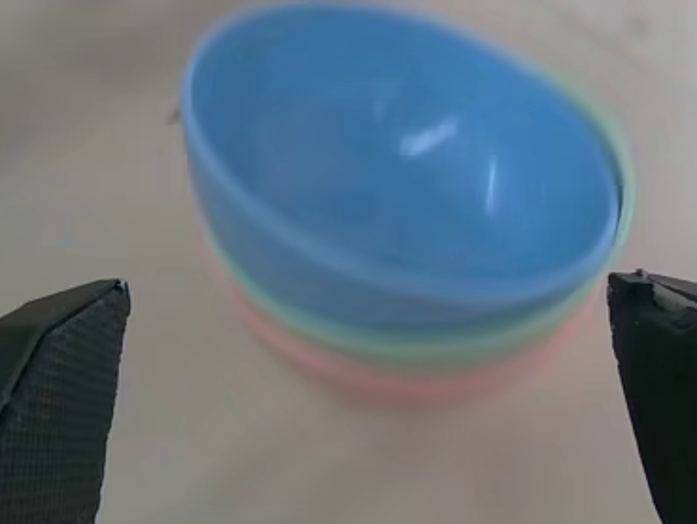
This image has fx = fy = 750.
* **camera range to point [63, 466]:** 7.6 centimetres.
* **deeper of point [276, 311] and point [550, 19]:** Point [550, 19].
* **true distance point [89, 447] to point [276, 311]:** 15.2 centimetres.
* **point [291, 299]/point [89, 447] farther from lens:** Point [291, 299].
